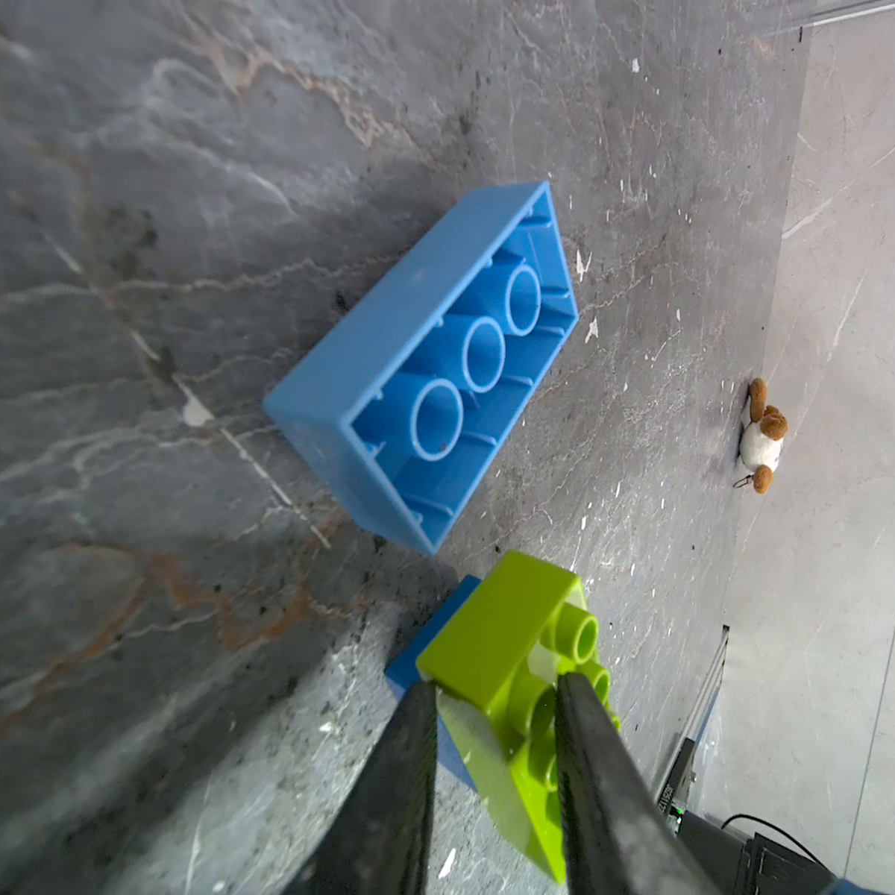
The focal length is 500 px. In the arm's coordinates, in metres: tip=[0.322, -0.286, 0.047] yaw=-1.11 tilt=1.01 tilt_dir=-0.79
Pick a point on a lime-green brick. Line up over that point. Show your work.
Lime-green brick: pixel (504, 658)
Spot straight below the gripper: (497, 711)
Offset right in the image ≈ 0.003 m
Offset up in the image ≈ 0.009 m
Image right, in the arm's axes = (cos(yaw), sin(yaw)) = (cos(-1.11), sin(-1.11)) = (0.445, -0.896)
Image up, in the arm's axes = (-sin(yaw), cos(yaw)) = (0.896, 0.445)
Move = offset right · image right + offset up · image up = 0.003 · (0.445, -0.896) + 0.009 · (0.896, 0.445) = (0.009, 0.001) m
Goal = tip + move = (0.322, -0.286) + (0.009, 0.001) = (0.331, -0.285) m
Length of the move = √(0.009² + 0.001²) = 0.009 m
Lined up before moving (within 0.02 m)? 0.009 < 0.02, so yes
